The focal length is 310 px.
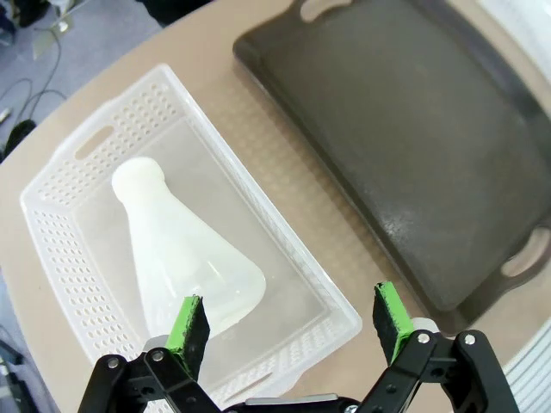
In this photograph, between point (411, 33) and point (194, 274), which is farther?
point (411, 33)

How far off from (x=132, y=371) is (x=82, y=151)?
0.909ft

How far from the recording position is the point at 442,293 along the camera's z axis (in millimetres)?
275

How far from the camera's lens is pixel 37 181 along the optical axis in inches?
10.04

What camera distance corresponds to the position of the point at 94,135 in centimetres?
28.5

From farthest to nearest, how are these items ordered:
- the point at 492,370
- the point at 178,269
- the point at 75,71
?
the point at 75,71, the point at 178,269, the point at 492,370

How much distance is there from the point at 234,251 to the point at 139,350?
0.165 m

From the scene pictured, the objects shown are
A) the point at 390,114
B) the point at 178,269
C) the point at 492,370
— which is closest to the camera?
the point at 492,370

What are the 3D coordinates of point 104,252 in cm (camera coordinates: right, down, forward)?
(-18.9, 4.7, 30.9)

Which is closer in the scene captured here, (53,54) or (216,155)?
(216,155)

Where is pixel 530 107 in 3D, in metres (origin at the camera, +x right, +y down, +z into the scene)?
(0.319, -0.128, 0.281)

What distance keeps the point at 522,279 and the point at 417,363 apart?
270 millimetres

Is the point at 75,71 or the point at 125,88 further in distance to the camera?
the point at 75,71

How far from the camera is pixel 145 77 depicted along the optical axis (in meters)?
0.261

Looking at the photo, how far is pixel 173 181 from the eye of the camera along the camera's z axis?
31.7 centimetres

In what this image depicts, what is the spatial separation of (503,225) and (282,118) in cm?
27.4

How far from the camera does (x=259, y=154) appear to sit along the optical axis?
31.7 cm

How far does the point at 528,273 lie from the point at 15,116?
2.198m

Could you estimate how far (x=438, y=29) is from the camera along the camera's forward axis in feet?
1.076

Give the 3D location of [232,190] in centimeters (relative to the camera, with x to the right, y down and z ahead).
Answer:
(-4.4, -1.9, 31.1)

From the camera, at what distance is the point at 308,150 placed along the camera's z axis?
1.032 feet

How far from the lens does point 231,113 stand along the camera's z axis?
328 mm

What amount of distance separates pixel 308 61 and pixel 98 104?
0.895ft
